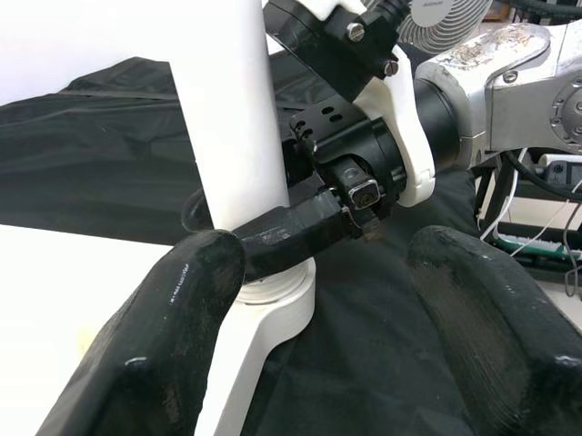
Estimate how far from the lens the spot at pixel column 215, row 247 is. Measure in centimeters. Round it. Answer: 9 centimeters
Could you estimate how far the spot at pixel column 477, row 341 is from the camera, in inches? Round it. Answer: 3 inches
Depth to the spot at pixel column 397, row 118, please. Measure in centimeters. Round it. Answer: 15 centimeters
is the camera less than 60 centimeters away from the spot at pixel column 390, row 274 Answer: yes
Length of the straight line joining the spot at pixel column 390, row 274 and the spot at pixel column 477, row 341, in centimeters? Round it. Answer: 19 centimeters
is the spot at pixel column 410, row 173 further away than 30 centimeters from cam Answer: no
